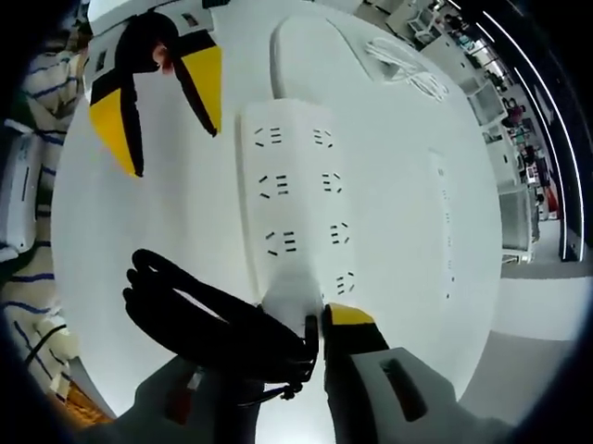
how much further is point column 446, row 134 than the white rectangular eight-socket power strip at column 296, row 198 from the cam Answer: 15.3 centimetres
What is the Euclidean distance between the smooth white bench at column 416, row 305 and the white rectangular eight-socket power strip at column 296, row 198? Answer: 24.1 centimetres
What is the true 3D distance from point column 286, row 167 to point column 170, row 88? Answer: 17.6 centimetres
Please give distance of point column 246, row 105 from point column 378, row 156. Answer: 16.9 centimetres
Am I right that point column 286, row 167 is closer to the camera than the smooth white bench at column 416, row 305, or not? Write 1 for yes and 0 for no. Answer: 1
